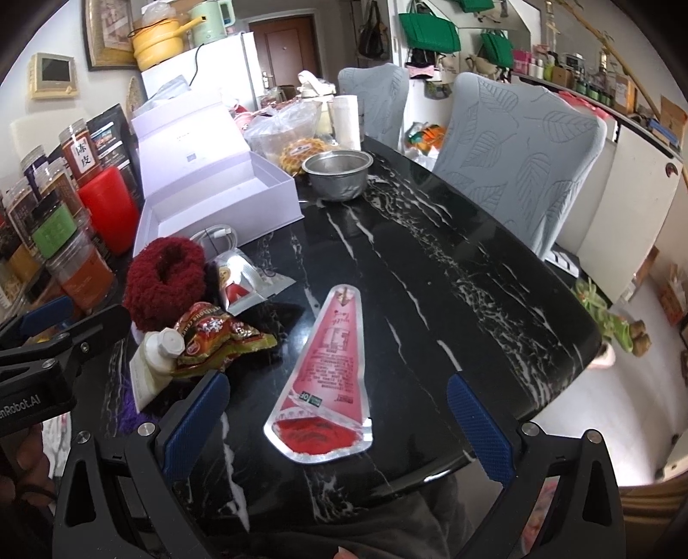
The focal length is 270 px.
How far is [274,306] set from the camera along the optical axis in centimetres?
24.6

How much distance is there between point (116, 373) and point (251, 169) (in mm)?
424

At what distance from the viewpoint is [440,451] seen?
0.479 ft

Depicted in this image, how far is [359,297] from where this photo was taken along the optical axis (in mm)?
239

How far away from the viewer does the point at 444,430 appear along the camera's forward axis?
155mm

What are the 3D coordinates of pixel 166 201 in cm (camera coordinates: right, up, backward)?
(-32.0, 17.3, -39.8)

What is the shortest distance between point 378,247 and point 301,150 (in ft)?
0.83

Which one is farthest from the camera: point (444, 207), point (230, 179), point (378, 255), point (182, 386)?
point (230, 179)

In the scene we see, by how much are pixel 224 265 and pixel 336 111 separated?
0.40m

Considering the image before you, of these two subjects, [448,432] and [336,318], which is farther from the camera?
[336,318]

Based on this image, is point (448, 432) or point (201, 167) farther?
point (201, 167)

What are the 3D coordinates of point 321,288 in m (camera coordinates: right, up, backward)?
(-0.016, 0.005, -0.255)

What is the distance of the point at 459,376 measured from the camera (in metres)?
0.10

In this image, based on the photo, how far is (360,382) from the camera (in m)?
0.18

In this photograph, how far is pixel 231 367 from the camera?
205mm

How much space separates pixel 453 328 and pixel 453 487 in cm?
13.0

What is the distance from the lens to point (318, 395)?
17.3 cm

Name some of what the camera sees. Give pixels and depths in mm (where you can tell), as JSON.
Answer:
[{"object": "box", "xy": [214, 198], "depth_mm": 428}, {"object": "pink pouch", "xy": [329, 379], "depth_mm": 181}, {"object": "hat", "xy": [165, 282]}]
